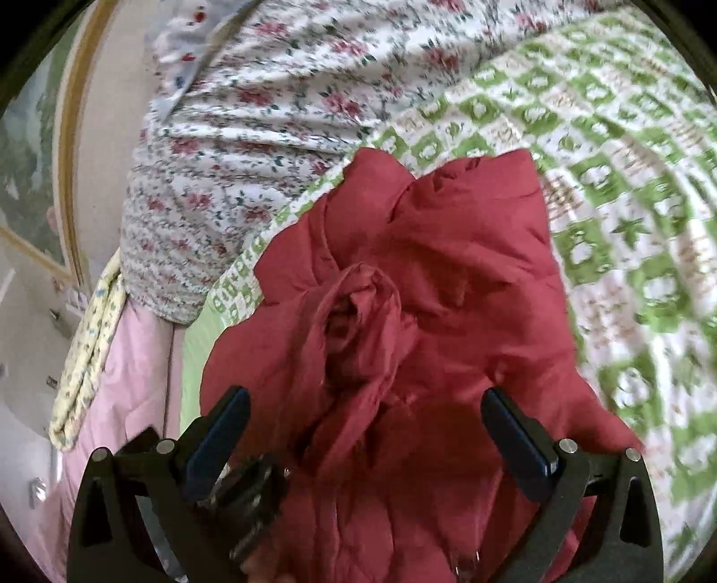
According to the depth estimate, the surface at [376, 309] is 6.1 inches from the camera.
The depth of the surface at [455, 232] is 5.5 inches.
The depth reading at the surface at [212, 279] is 23.0 inches.
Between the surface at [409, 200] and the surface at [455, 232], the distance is 4.5 inches.
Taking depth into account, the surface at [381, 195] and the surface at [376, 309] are 6.0 inches apart.
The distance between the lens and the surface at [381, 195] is 10.1 inches.
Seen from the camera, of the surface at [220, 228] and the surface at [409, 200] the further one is the surface at [220, 228].
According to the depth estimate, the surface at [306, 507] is 8.1 inches from the camera.
